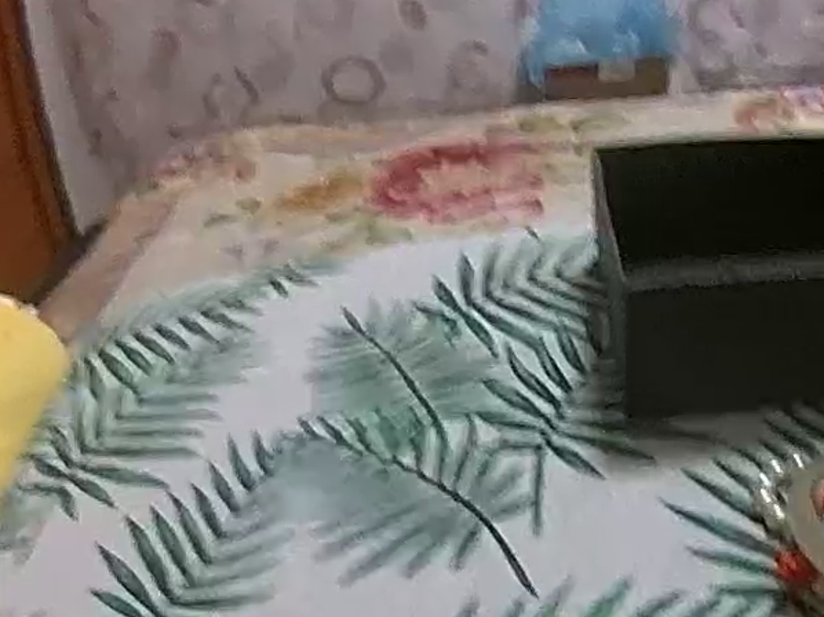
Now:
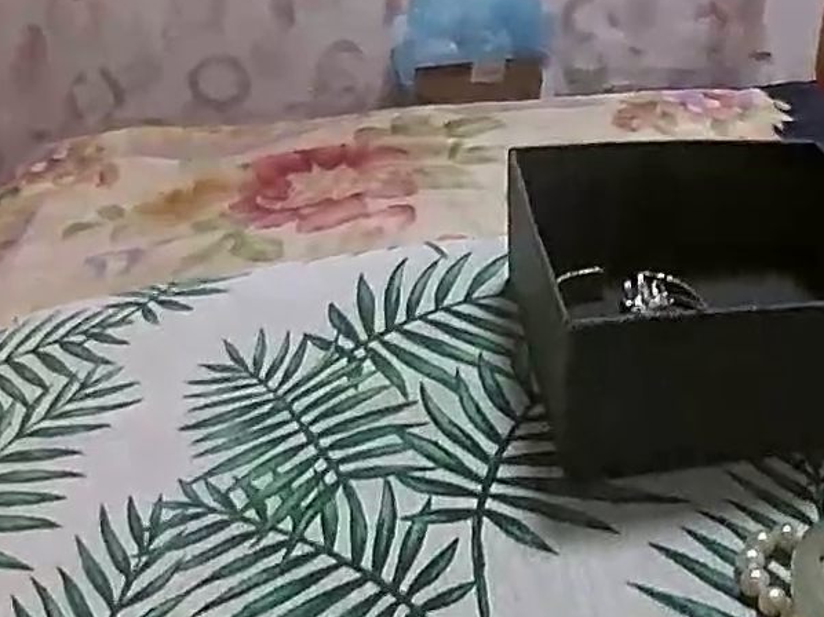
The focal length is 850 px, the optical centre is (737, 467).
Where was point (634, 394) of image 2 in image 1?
[672, 346]
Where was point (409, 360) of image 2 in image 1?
[500, 324]
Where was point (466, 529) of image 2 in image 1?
[532, 458]
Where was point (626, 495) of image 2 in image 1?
[671, 433]
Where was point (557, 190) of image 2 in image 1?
[627, 178]
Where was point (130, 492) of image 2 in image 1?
[256, 427]
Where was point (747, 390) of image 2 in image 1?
[771, 345]
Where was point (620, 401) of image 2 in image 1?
[660, 352]
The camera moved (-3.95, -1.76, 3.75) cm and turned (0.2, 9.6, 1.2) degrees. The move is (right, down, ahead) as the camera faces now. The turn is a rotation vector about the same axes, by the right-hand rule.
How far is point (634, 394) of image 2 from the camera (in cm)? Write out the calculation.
In image 1: (672, 346)
Lens distortion: small
With the camera's turn undone = (672, 346) rotated by (-0.2, -9.6, -1.2) degrees = (523, 349)
Parallax in x = 523 − 634 = -111 px
Pixels from centre = 523 − 737 = -214 px
Depth = (focal length × move right − pixels from centre × move ahead) ÷ parallax = (850 × (-3.95) − (-214) × 3.75) ÷ (-111) = (-3357.5 − (-802.5)) ÷ (-111) = -2555 ÷ (-111) = 23.0 cm
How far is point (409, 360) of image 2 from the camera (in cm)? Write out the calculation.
In image 1: (500, 324)
Lens distortion: too large to triangulate
Estimated depth ≈ 28.1 cm
